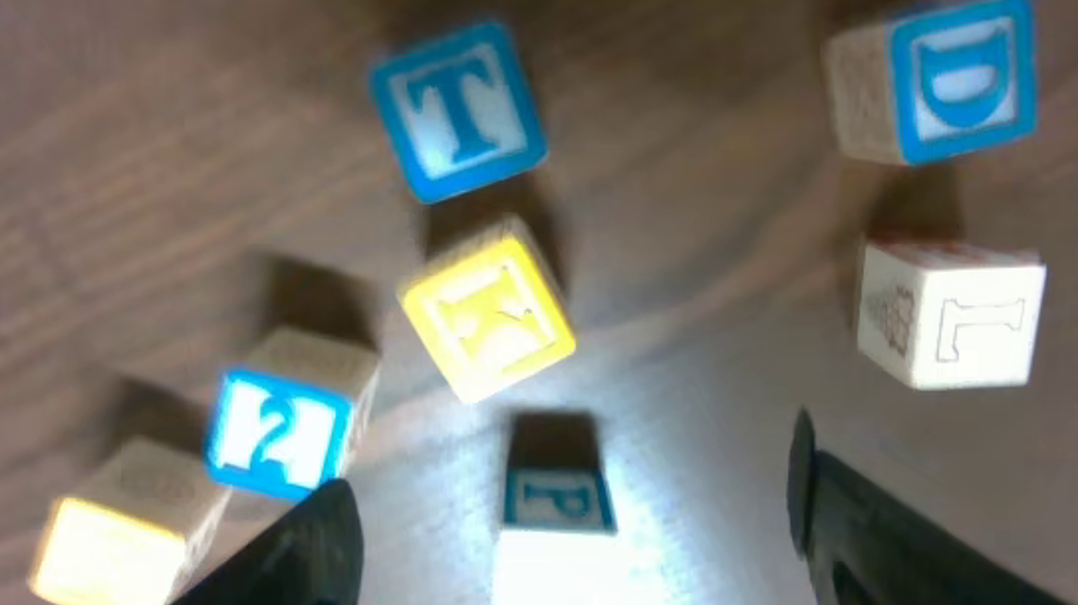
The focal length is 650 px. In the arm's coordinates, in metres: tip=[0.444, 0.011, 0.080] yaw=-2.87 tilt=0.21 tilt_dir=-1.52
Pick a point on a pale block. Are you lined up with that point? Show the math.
Pale block: pixel (951, 294)
Going straight down, the gripper lands at: (548, 378)
Offset right in the image: about 0.094 m
Offset up in the image: about 0.020 m
Image right, in the arm's axes = (cos(yaw), sin(yaw)) = (cos(-2.87), sin(-2.87)) = (-0.963, -0.268)
Image up, in the arm's axes = (-sin(yaw), cos(yaw)) = (0.268, -0.963)
Move = offset right * image right + offset up * image up = 0.094 * (-0.963, -0.268) + 0.020 * (0.268, -0.963) = (-0.085, -0.044) m
Goal = tip + move = (0.444, 0.011) + (-0.085, -0.044) = (0.359, -0.033) m
Length of the move = sqrt((-0.085)^2 + (-0.044)^2) = 0.096 m
Lined up (within 0.02 m)? 0.096 >= 0.02, so no
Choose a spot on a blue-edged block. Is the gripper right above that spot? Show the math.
Blue-edged block: pixel (280, 419)
Going straight down, the gripper lands at: (548, 378)
Offset right in the image: about -0.062 m
Offset up in the image: about -0.010 m
Image right, in the arm's axes = (cos(yaw), sin(yaw)) = (cos(-2.87), sin(-2.87)) = (-0.963, -0.268)
Image up, in the arm's axes = (-sin(yaw), cos(yaw)) = (0.268, -0.963)
Move = offset right * image right + offset up * image up = -0.062 * (-0.963, -0.268) + (-0.010) * (0.268, -0.963) = (0.057, 0.026) m
Goal = tip + move = (0.444, 0.011) + (0.057, 0.026) = (0.501, 0.037) m
Length of the move = sqrt(0.057^2 + 0.026^2) = 0.063 m
Lined up (within 0.02 m)? 0.063 >= 0.02, so no
